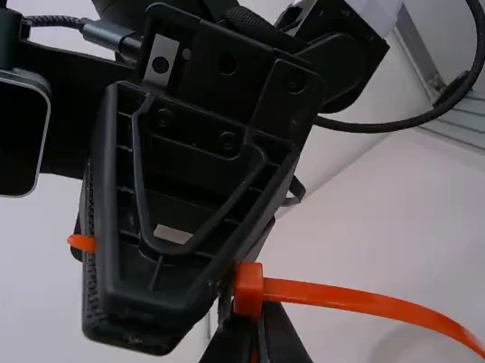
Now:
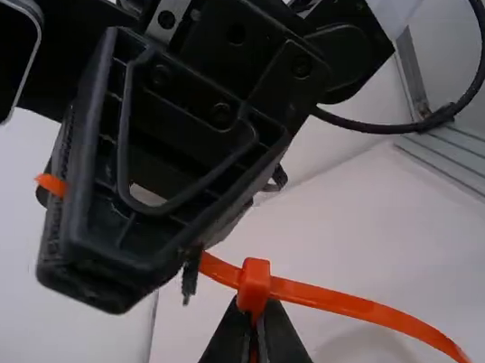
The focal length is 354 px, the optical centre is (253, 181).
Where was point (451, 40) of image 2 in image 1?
[451, 8]
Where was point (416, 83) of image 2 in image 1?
[425, 59]
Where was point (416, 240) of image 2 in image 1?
[456, 219]
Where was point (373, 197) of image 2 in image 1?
[403, 183]
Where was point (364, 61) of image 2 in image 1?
[357, 70]
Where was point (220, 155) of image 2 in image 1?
moved
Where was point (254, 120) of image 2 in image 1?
moved
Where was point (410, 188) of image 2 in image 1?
[439, 166]
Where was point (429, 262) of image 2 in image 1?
[473, 239]
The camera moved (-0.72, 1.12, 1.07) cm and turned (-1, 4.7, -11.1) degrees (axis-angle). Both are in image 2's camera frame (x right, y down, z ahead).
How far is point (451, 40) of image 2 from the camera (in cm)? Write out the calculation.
In image 1: (451, 8)
Lens distortion: small
Without the rotation = (451, 8) rotated by (1, -4.7, 11.1) degrees = (444, 45)
Shift in x = 444 − 451 = -7 px, too small to triangulate
Depth ≈ 83.7 cm
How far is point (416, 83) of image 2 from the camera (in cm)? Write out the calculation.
In image 1: (425, 59)
Lens distortion: small
Without the rotation = (425, 59) rotated by (1, -4.7, 11.1) degrees = (411, 88)
Shift in x = 411 − 416 = -5 px, too small to triangulate
Depth ≈ 85.1 cm
